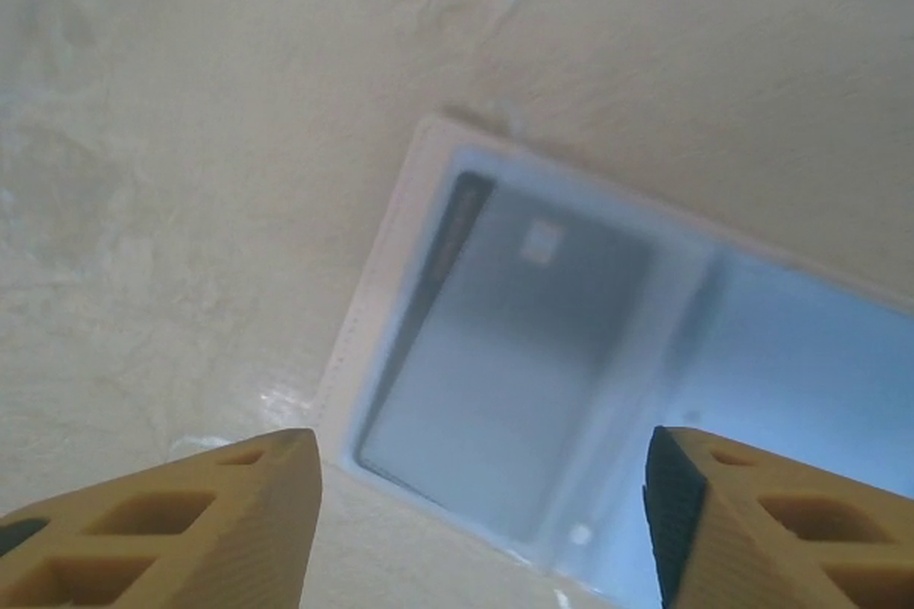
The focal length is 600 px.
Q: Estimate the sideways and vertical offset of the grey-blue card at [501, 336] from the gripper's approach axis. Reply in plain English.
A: Aligning the claw with the grey-blue card at [501, 336] in the gripper's own frame takes 0.4 cm right and 2.2 cm down.
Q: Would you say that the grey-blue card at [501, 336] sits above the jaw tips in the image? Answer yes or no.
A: Yes.
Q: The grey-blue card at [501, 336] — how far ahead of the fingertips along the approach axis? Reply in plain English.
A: Only counting the approach direction, the grey-blue card at [501, 336] is forward of the fingertip plane by 6.3 cm.
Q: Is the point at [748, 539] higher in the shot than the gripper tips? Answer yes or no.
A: No.
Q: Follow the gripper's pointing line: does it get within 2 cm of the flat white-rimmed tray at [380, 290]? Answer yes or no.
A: no
